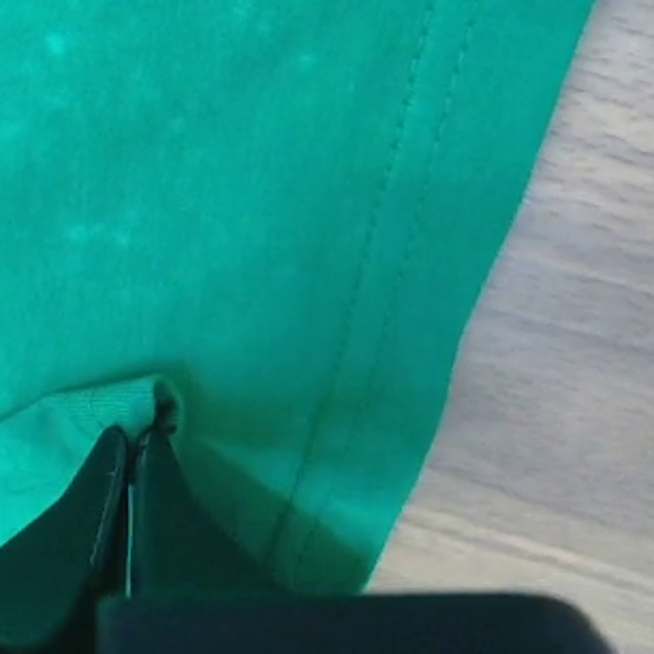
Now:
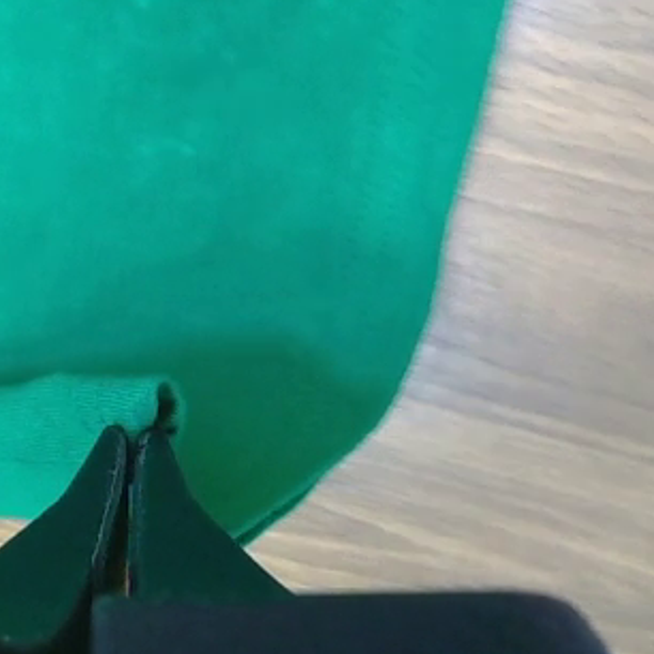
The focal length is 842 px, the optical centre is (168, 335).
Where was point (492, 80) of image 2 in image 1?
[542, 167]
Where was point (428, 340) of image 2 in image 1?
[437, 465]
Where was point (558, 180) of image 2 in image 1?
[616, 297]
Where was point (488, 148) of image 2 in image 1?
[527, 253]
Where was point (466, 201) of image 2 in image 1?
[491, 313]
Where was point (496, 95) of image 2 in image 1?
[545, 187]
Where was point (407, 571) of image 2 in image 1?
out of view
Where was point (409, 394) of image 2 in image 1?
[405, 520]
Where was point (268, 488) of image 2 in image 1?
hidden
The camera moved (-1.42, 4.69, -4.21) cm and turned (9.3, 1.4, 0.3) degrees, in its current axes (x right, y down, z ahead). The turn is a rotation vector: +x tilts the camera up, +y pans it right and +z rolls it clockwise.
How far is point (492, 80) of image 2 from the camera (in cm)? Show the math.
In image 1: (542, 167)
Lens distortion: small
Corrected for the turn = (542, 167) rotated by (-9.3, -1.4, -0.3) degrees = (510, 305)
Disparity in y = 305 - 80 = 225 px
Pixels from centre = 305 - 335 = -30 px
Depth = (focal length · move down - pixels from centre · move ahead) / disparity = (842 · 4.69 - (-30) · (-4.21)) / 225 = (3948.98 - 126.3) / 225 = 3822.68 / 225 = 17.0 cm
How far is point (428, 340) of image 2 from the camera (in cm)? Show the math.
In image 1: (437, 465)
Lens distortion: small
Corrected for the turn = (437, 465) rotated by (-9.3, -1.4, -0.3) degrees = (426, 607)
Disparity in y = 607 - 340 = 267 px
Pixels from centre = 607 - 335 = 272 px
Depth = (focal length · move down - pixels from centre · move ahead) / disparity = (842 · 4.69 - 272 · (-4.21)) / 267 = (3948.98 - (-1145.12)) / 267 = 5094.1 / 267 = 19.1 cm
